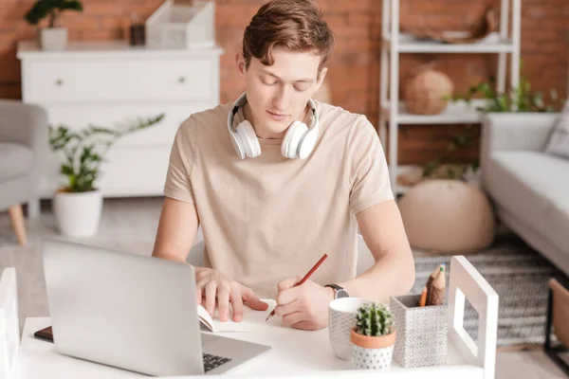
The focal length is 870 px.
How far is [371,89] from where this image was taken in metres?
5.00

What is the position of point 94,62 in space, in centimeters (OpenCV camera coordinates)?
(-94, -63, 430)

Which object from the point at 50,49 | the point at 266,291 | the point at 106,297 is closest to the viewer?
the point at 106,297

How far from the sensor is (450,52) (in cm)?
495

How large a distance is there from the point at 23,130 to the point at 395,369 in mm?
3086

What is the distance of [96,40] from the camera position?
477cm

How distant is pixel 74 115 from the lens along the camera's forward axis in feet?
14.3

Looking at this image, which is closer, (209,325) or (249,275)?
(209,325)

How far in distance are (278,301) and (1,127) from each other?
2.95 meters

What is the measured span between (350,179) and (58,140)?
280cm

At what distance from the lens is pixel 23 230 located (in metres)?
4.02

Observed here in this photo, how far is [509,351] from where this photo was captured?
9.37 ft

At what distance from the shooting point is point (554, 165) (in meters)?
3.86

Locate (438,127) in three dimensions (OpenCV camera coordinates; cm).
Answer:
(89, -36, 505)

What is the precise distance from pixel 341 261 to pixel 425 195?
2170mm

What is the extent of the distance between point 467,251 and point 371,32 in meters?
1.57

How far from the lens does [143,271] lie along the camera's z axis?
3.94 feet

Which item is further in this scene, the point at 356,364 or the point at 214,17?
the point at 214,17

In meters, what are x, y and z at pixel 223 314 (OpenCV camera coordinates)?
(-0.10, 0.21, 1.49)

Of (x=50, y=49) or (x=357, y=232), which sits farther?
(x=50, y=49)

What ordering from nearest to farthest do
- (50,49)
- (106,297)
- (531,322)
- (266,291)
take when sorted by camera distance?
(106,297)
(266,291)
(531,322)
(50,49)

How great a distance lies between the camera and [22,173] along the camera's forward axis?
12.7ft

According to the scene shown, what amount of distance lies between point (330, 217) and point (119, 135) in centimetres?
274
